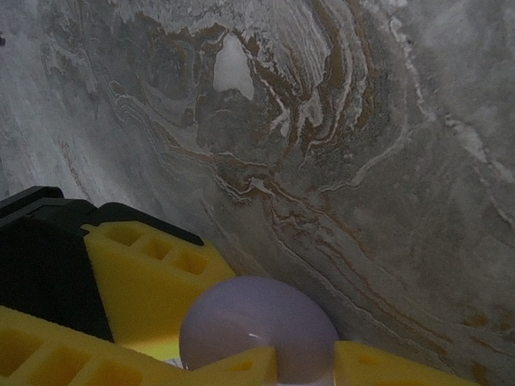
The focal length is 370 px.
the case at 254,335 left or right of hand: Left.
